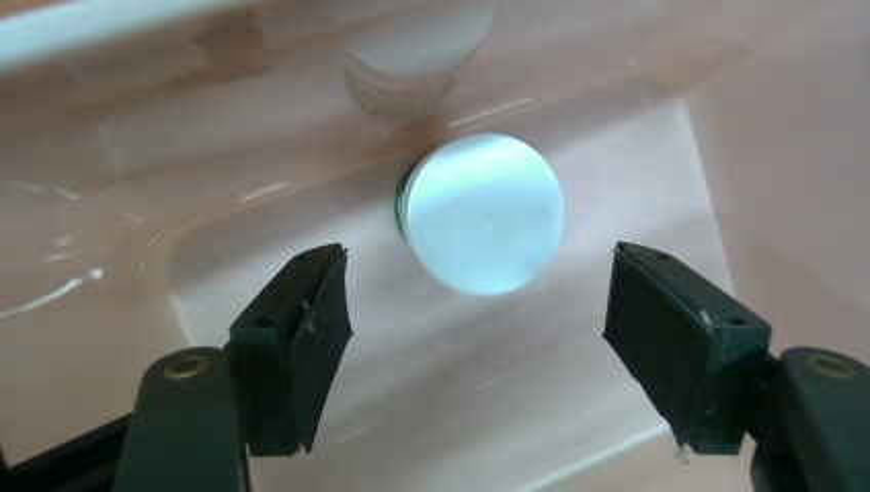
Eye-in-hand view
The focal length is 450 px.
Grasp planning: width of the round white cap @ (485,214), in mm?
About 40 mm, judging by the image.

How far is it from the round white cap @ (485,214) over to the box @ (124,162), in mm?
About 120 mm.

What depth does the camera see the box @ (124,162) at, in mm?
It's roughly 143 mm from the lens.

